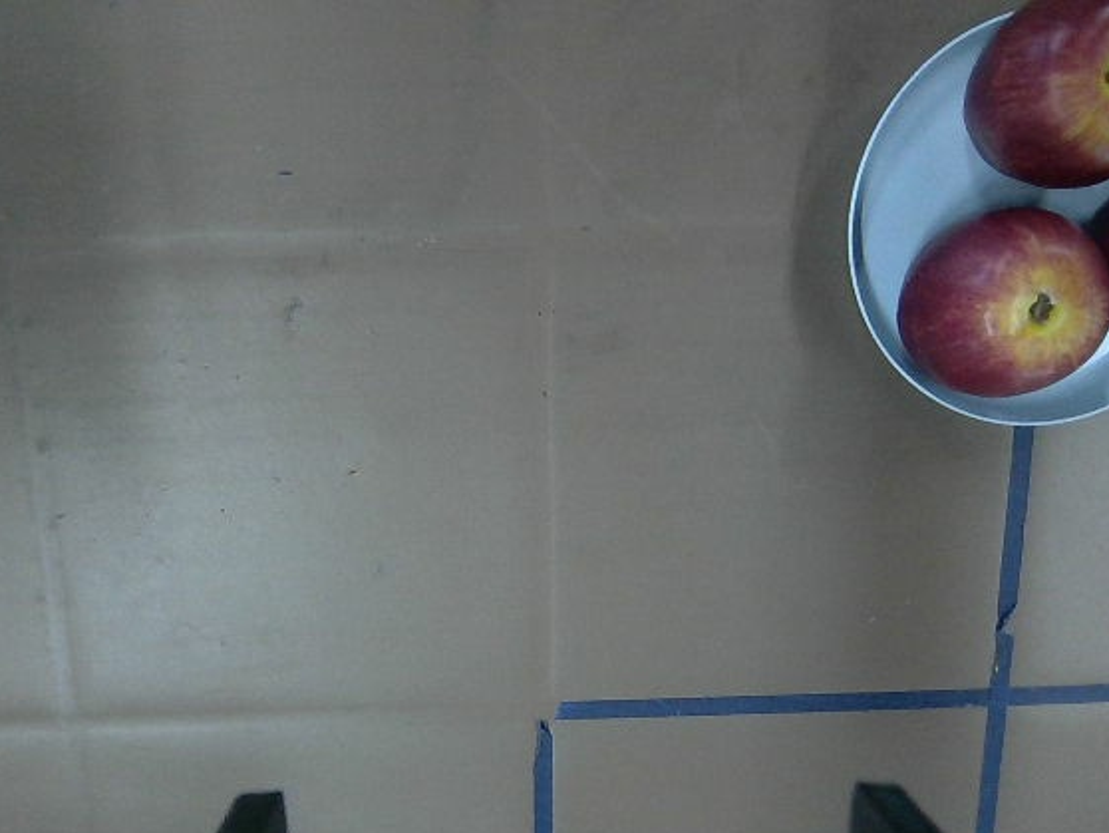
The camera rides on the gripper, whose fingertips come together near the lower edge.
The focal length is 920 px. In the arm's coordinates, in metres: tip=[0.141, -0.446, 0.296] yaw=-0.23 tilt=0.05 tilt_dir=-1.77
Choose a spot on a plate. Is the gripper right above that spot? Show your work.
Plate: at (925, 179)
Going straight down, the gripper lands at: (520, 511)
Offset right in the image ≈ 0.187 m
Offset up in the image ≈ 0.153 m
Image right, in the arm's axes = (cos(yaw), sin(yaw)) = (cos(-0.23), sin(-0.23)) = (0.974, -0.228)
Image up, in the arm's axes = (-sin(yaw), cos(yaw)) = (0.228, 0.974)
Move = offset right × image right + offset up × image up = 0.187 × (0.974, -0.228) + 0.153 × (0.228, 0.974) = (0.217, 0.106) m
Target = tip + move = (0.141, -0.446) + (0.217, 0.106) = (0.358, -0.340) m
Distance to move = √(0.217² + 0.106²) = 0.242 m
Lined up (within 0.02 m)? 0.242 ≥ 0.02, so no
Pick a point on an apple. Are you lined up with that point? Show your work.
Apple: at (1004, 303)
Going straight down, the gripper lands at: (520, 511)
Offset right in the image ≈ 0.194 m
Offset up in the image ≈ 0.094 m
Image right, in the arm's axes = (cos(yaw), sin(yaw)) = (cos(-0.23), sin(-0.23)) = (0.974, -0.228)
Image up, in the arm's axes = (-sin(yaw), cos(yaw)) = (0.228, 0.974)
Move = offset right × image right + offset up × image up = 0.194 × (0.974, -0.228) + 0.094 × (0.228, 0.974) = (0.210, 0.047) m
Target = tip + move = (0.141, -0.446) + (0.210, 0.047) = (0.351, -0.399) m
Distance to move = √(0.210² + 0.047²) = 0.215 m
Lined up (within 0.02 m)? 0.215 ≥ 0.02, so no
